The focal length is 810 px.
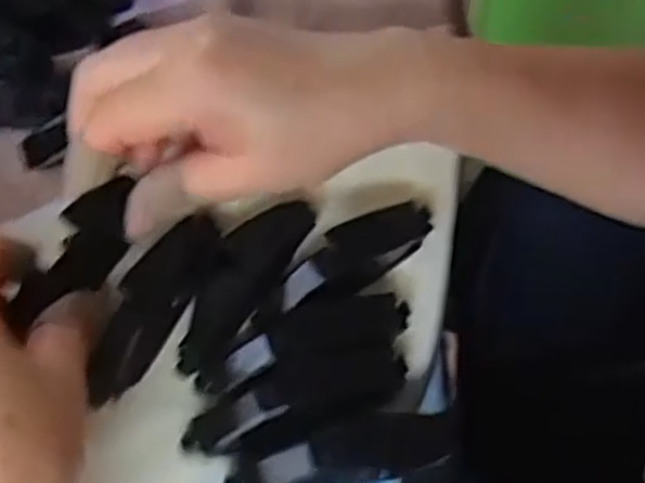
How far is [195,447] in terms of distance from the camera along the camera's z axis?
275 mm

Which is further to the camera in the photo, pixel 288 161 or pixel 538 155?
pixel 538 155

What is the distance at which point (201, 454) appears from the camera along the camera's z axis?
0.27m

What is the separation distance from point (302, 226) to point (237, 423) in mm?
82

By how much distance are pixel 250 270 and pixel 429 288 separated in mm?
70

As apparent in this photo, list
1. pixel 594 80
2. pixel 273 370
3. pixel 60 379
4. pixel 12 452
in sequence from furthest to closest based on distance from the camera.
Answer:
pixel 594 80 > pixel 273 370 > pixel 60 379 > pixel 12 452

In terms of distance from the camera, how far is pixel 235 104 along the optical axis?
0.908 ft

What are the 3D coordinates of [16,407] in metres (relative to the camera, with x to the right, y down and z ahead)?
(-0.084, 0.046, 0.225)

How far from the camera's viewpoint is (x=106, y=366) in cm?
28.2

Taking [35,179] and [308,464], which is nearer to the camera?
[308,464]

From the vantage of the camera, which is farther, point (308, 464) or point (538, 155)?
point (538, 155)

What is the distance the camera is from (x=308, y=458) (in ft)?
0.87

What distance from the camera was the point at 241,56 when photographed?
27.9 centimetres

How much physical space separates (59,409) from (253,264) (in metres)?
0.10

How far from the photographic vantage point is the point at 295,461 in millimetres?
266

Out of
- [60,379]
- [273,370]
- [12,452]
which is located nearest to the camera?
[12,452]

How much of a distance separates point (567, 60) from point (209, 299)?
0.17 metres

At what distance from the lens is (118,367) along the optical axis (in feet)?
0.93

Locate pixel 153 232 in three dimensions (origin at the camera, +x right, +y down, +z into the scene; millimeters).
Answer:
(-63, -3, 303)

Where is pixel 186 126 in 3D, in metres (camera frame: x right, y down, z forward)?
(-0.047, -0.040, 0.280)

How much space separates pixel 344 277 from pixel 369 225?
24mm

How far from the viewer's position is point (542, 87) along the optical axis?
32.3 centimetres

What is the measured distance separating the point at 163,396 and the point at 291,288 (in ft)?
0.20
